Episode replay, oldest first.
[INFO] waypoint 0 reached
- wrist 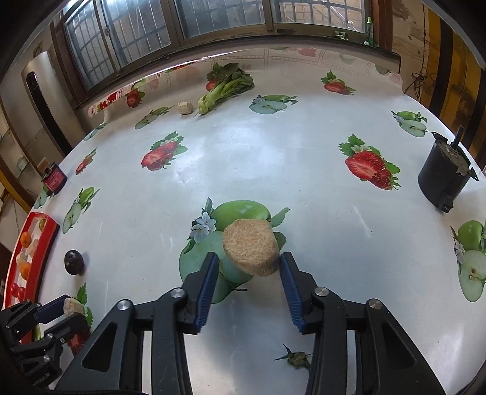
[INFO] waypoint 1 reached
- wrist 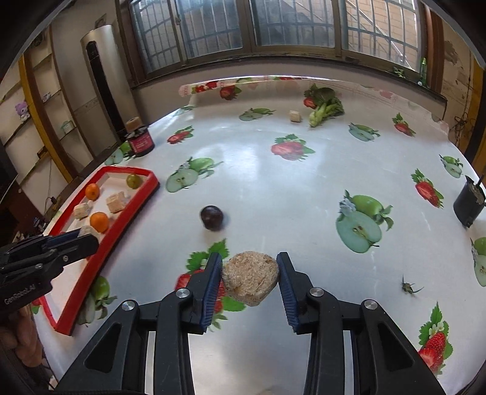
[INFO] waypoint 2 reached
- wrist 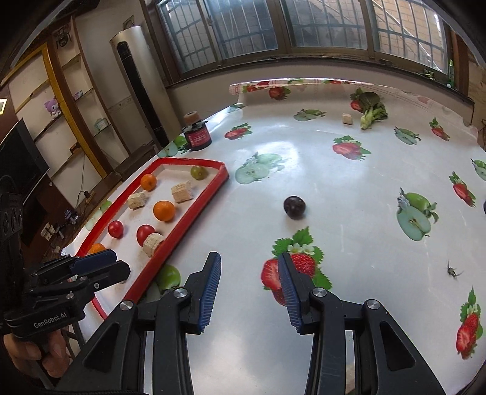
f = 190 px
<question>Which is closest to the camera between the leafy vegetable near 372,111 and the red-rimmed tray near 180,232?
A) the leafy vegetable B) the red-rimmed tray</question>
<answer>B</answer>
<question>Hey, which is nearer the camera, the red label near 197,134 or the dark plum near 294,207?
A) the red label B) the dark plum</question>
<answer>B</answer>
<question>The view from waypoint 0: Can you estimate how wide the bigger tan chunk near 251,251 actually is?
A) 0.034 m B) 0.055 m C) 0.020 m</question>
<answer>A</answer>
